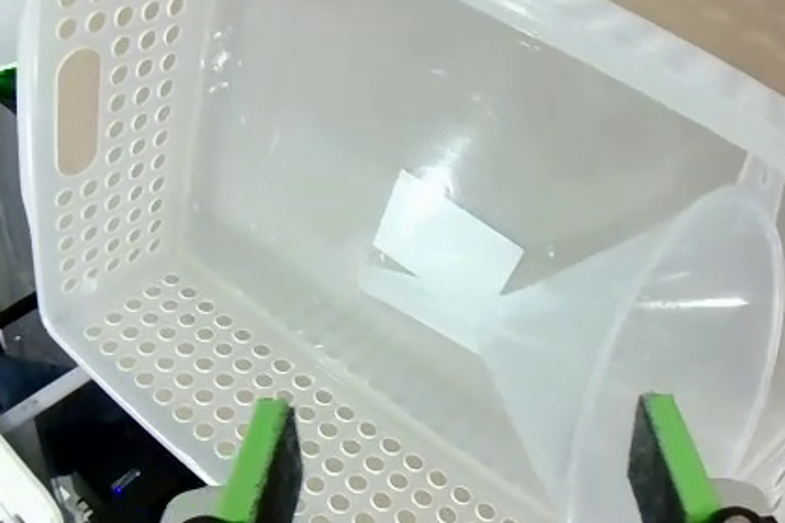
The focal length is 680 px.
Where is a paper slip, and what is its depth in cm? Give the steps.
Pixel: (445, 247)
Endpoints: (387, 203), (504, 286)
Apparent size = √((504 − 387)² + (286 − 203)²) = 143 px
Actual size ≈ 5.1 cm
Depth = focal length × actual size ÷ apparent size = 680 × 5.1 ÷ 143 = 24.3 cm
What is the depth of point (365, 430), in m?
0.27
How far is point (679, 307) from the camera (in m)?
0.20
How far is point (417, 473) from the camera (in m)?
0.26
